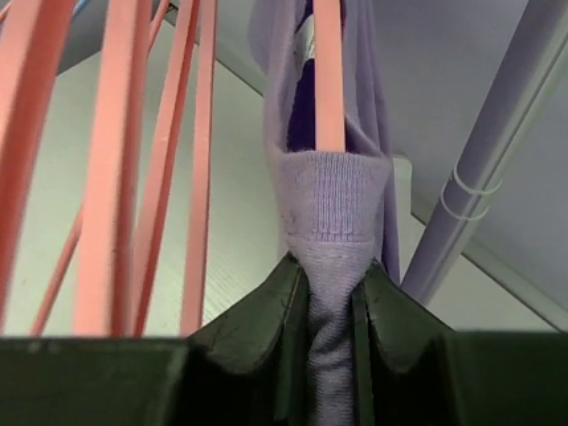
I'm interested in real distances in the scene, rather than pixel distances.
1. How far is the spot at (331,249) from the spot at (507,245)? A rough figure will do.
44 centimeters
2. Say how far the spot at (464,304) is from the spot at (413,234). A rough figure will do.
8 centimeters
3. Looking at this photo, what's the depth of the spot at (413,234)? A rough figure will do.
51 centimeters
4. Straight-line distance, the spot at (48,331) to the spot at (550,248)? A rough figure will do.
45 centimeters
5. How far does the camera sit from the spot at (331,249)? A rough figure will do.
11 centimeters
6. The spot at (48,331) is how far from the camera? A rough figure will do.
47 centimeters
